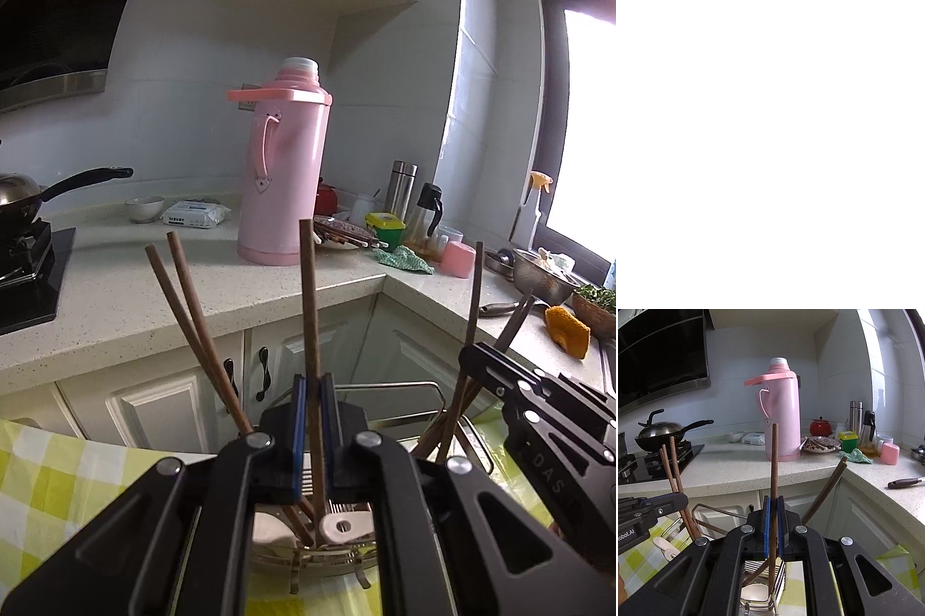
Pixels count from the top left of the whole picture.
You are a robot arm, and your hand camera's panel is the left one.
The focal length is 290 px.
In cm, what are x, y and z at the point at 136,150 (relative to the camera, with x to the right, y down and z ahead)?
(-48.2, -44.4, 62.9)

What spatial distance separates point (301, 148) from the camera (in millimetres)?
414

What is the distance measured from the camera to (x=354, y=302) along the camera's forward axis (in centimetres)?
56.7

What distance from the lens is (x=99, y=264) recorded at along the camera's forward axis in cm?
41.8

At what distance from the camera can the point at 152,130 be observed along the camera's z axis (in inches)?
24.73

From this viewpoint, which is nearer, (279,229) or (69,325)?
(69,325)

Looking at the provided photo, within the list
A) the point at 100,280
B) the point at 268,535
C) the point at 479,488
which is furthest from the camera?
the point at 100,280

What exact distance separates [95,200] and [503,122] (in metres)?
1.323

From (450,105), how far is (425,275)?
18.54 inches

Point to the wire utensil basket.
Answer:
(390,385)

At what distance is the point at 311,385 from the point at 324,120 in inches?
18.09

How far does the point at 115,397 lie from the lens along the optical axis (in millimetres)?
334

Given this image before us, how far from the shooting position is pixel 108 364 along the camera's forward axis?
0.279 metres

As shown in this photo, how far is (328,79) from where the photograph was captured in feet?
2.713

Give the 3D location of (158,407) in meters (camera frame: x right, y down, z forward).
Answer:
(-0.234, 0.153, 0.393)

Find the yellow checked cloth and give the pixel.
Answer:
(45, 478)

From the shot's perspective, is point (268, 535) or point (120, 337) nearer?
point (268, 535)

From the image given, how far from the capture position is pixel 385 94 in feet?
2.242

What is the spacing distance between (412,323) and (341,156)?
2.069 ft
